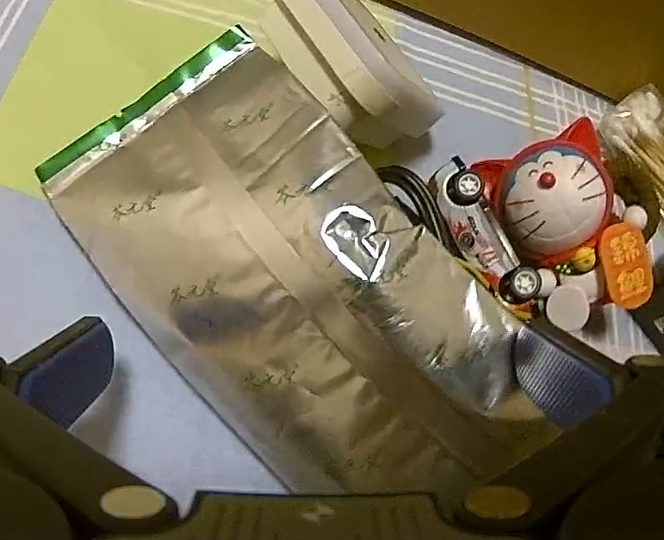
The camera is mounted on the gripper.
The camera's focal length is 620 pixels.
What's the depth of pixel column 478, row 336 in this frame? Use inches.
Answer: 6.0
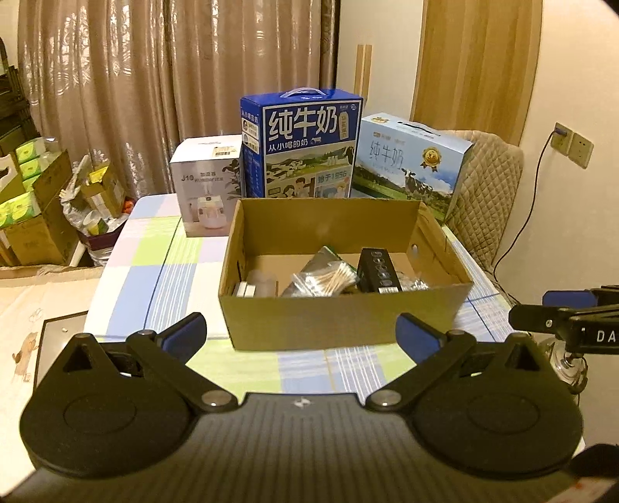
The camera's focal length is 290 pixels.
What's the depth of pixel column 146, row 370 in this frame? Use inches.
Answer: 2.8
